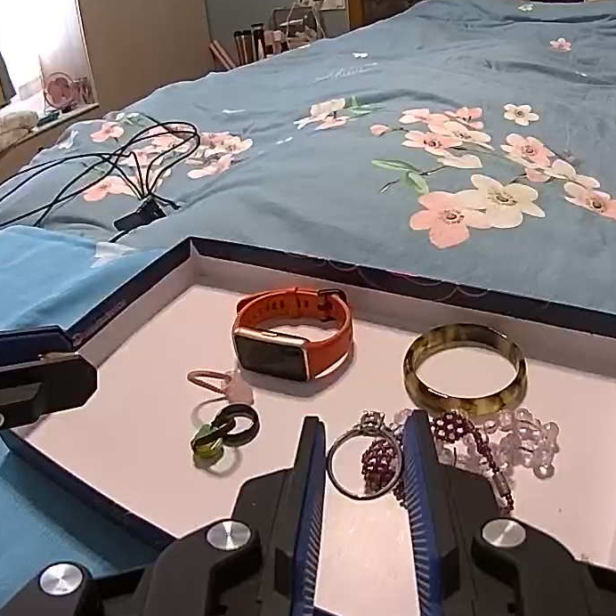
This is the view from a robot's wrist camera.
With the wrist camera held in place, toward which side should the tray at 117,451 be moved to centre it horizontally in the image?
right

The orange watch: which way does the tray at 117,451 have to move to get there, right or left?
right

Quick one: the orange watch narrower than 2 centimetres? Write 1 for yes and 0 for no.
0

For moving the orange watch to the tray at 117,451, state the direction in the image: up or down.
down

